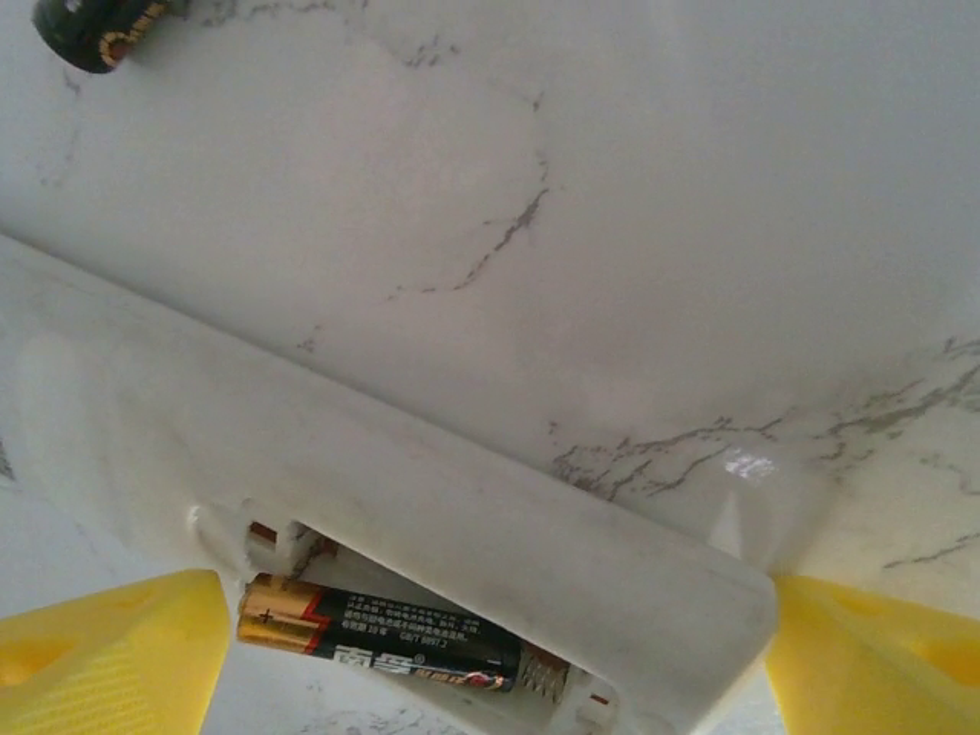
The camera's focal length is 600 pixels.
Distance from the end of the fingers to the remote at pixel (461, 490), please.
0.9 in
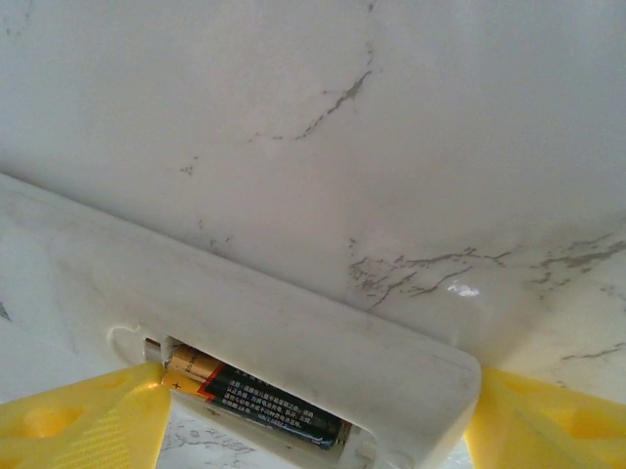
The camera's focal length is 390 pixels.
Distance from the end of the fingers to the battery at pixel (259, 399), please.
0.5 in
